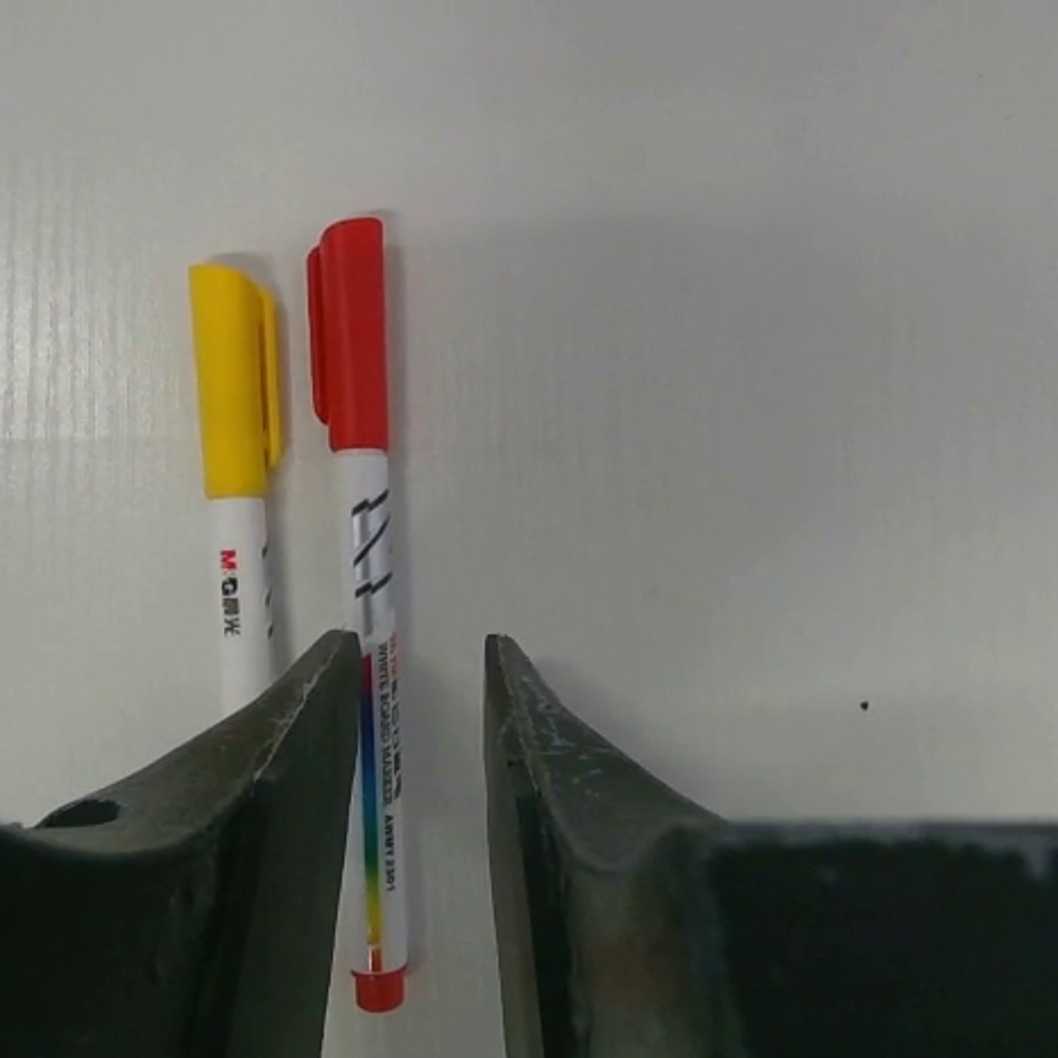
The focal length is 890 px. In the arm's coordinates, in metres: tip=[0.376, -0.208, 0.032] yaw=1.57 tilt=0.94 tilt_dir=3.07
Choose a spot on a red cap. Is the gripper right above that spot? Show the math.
Red cap: at (347, 261)
Where the gripper would land: (456, 656)
Offset right in the image ≈ -0.020 m
Offset up in the image ≈ 0.071 m
Image right, in the arm's axes = (cos(yaw), sin(yaw)) = (cos(1.57), sin(1.57)) = (0.001, 1.000)
Image up, in the arm's axes = (-sin(yaw), cos(yaw)) = (-1.000, 0.001)
Move = offset right · image right + offset up · image up = -0.020 · (0.001, 1.000) + 0.071 · (-1.000, 0.001) = (-0.071, -0.020) m
New position = tip + move = (0.376, -0.208) + (-0.071, -0.020) = (0.305, -0.228) m
Length of the move = √((-0.071)² + (-0.020)²) = 0.074 m
Lined up (within 0.02 m)? 0.074 ≥ 0.02, so no
